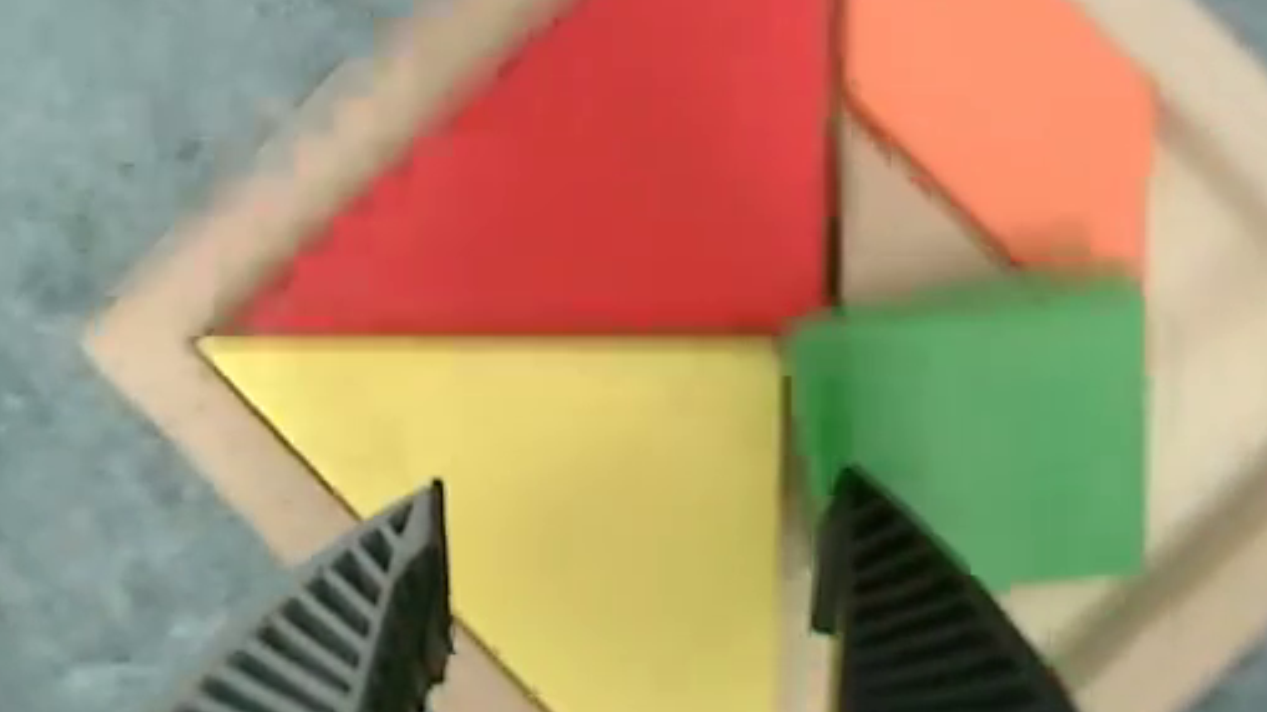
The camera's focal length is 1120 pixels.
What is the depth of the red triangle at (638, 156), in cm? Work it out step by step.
True size ≈ 4.4 cm
Opposite edges: (530, 40), (789, 317)
Size in pixels = √((789 - 530)² + (317 - 40)²) = 379 px
Distance = focal length × true size / size in pixels = 1120 × 4.4 / 379 = 13.0 cm
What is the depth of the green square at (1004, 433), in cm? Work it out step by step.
True size ≈ 3.8 cm
Opposite edges: (805, 456), (1147, 417)
Size in pixels = √((1147 - 805)² + (456 - 417)²) = 344 px
Distance = focal length × true size / size in pixels = 1120 × 3.8 / 344 = 12.4 cm
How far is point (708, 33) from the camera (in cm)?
13.1
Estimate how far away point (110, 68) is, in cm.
14.2
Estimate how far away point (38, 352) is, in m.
0.143
